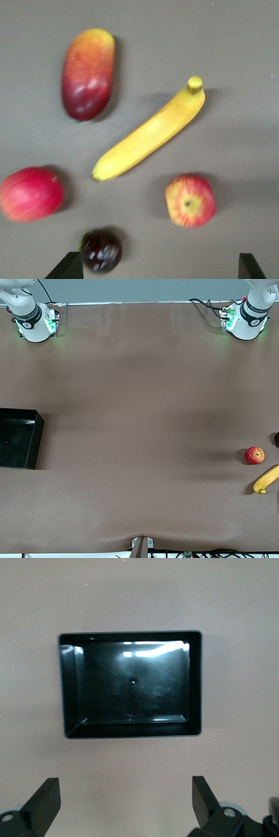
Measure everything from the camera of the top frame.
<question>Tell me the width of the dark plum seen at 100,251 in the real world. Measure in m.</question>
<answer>around 0.056 metres</answer>
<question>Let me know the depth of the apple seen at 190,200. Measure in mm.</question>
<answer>around 340 millimetres</answer>
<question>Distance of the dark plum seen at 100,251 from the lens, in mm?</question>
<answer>around 366 millimetres</answer>
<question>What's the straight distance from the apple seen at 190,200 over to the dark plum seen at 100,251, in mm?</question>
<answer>around 146 millimetres</answer>
